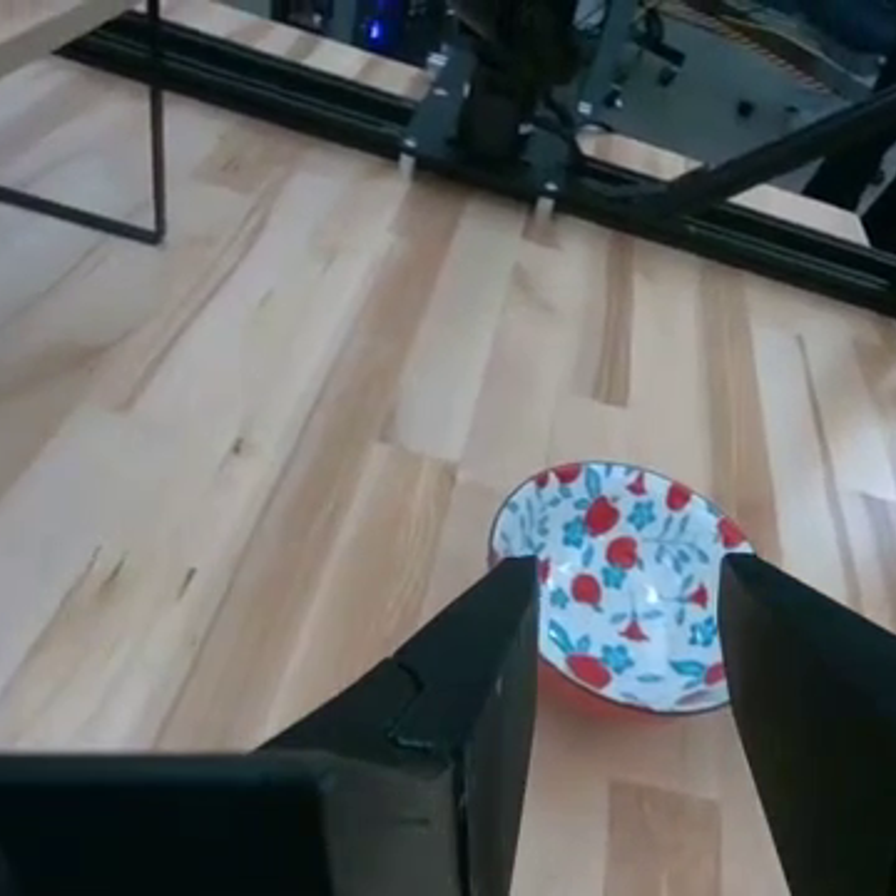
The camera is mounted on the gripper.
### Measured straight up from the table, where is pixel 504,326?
It's 0.0 inches up.

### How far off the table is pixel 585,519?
It's 1.3 inches up.

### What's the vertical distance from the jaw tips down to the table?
The drop is 8.2 inches.

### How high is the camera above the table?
The camera is at 11.5 inches.

